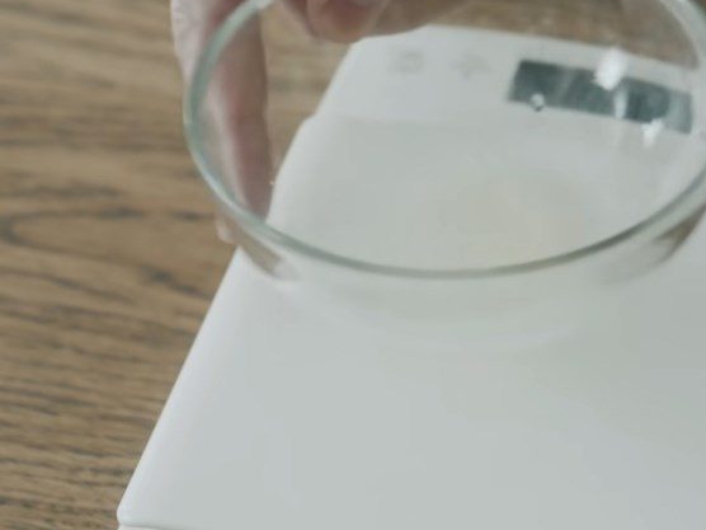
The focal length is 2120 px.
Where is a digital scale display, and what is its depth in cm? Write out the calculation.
Pixel: (599, 95)
Endpoints: (512, 79), (691, 112)
Apparent span = √((691 - 512)² + (112 - 79)²) = 182 px
Real span ≈ 4.5 cm
Depth = focal length · real span / apparent span = 2120 · 4.5 / 182 = 52.4 cm
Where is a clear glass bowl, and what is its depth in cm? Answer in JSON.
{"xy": [470, 125], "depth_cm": 52.8}
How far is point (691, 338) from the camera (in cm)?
48.0
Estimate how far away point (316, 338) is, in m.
0.479
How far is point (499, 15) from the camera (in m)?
0.539
